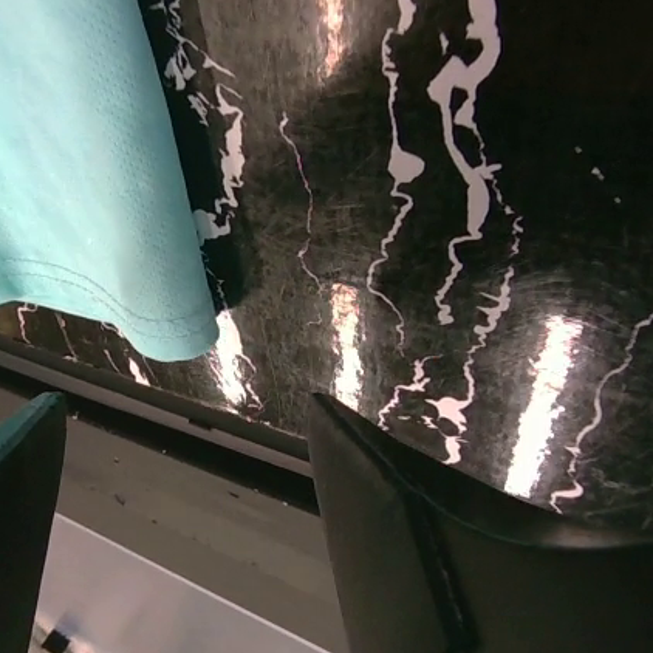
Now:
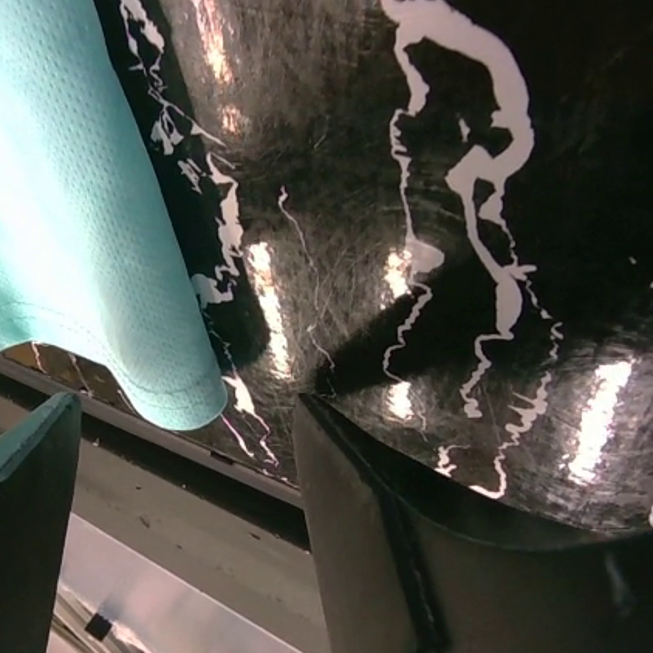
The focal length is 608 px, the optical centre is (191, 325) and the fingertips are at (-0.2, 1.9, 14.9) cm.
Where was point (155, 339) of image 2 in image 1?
[161, 264]
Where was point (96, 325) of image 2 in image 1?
[99, 263]
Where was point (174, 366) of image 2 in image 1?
[176, 293]
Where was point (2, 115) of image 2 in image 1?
[26, 53]
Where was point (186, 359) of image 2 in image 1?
[187, 287]
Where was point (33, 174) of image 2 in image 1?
[53, 109]
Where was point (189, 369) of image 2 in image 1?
[189, 297]
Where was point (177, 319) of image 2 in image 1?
[181, 246]
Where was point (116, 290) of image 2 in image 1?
[129, 214]
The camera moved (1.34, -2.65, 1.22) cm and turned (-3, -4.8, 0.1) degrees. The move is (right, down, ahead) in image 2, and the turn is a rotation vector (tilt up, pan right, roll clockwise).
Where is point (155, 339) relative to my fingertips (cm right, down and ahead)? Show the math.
In image 1: (161, 264)
Lens distortion: small
Corrected for the turn = (161, 264) rotated by (3, 4.8, -0.1) degrees = (212, 232)
Shift in y = 232 − 339 = -107 px
Pixels from centre = 232 − 325 = -93 px
Depth = (focal length × move down − pixels from centre × move ahead) ÷ shift = (608 × (-2.65) − (-93) × 1.22) ÷ (-107) = (-1611.2 − (-113.46)) ÷ (-107) = -1497.74 ÷ (-107) = 14.0 cm
Right of the camera = (x − centre x) × depth ÷ focal length = (155 − 191) × 14.0 ÷ 608 = -0.8 cm
Down from the camera = (y − centre y) × depth ÷ focal length = (339 − 325) × 14.0 ÷ 608 = 0.3 cm
Offset = (right, down, depth) − fingertips = (-0.8, 0.3, 14.0) − (-0.2, 1.9, 14.9) = (-0.6, -1.6, -0.9) cm
Would closing now pinch that exact spot? maybe
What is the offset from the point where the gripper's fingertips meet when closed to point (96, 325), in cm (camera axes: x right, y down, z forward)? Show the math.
In image 1: (99, 263)
Lens distortion: small
Corrected for the turn = (99, 263) rotated by (3, 4.8, -0.1) degrees = (150, 231)
Shift in y = 231 − 325 = -94 px
Pixels from centre = 231 − 325 = -94 px
Depth = (focal length × move down − pixels from centre × move ahead) ÷ shift = (608 × (-2.65) − (-94) × 1.22) ÷ (-94) = (-1611.2 − (-114.68)) ÷ (-94) = -1496.52 ÷ (-94) = 15.9 cm
Right of the camera = (x − centre x) × depth ÷ focal length = (96 − 191) × 15.9 ÷ 608 = -2.5 cm
Down from the camera = (y − centre y) × depth ÷ focal length = (325 − 325) × 15.9 ÷ 608 = 0.0 cm
Offset = (right, down, depth) − fingertips = (-2.5, 0.0, 15.9) − (-0.2, 1.9, 14.9) = (-2.3, -1.9, 1.0) cm
Would closing now pinch that exact spot? no
